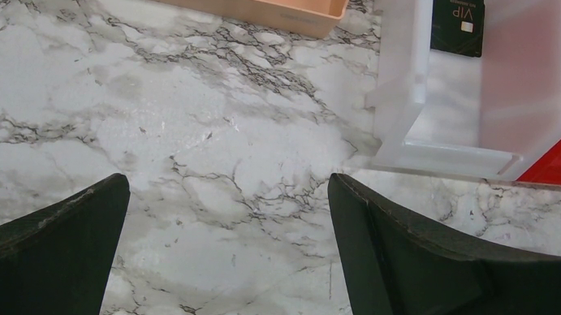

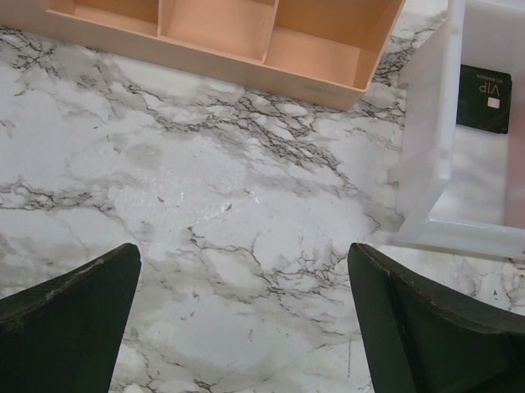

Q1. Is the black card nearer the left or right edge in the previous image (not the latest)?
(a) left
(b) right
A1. b

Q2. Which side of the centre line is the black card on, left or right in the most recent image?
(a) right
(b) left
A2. a

